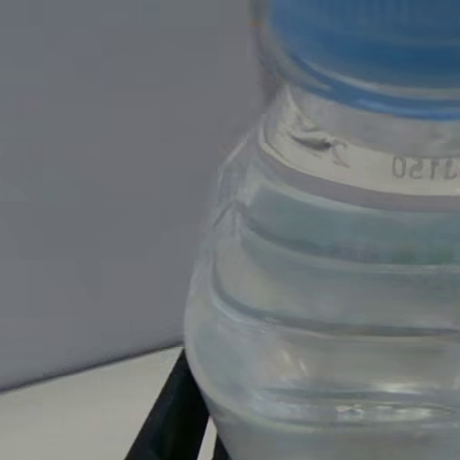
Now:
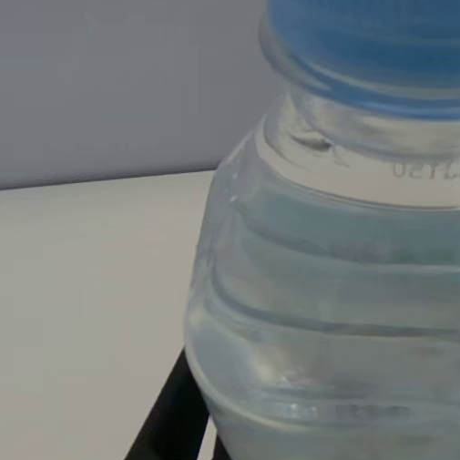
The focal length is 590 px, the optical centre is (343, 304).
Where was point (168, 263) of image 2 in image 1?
out of view
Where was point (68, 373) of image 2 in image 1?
out of view
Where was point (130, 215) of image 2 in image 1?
out of view
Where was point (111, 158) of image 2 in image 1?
out of view
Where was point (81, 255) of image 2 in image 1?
out of view
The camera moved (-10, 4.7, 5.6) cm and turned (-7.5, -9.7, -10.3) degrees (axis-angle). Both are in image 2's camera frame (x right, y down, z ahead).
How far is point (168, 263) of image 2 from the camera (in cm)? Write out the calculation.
Same point in image 1: out of view, so can't triangulate
Depth ~ 26.4 cm
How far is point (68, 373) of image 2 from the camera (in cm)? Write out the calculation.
Same point in image 1: out of view, so can't triangulate
Depth ~ 22.9 cm
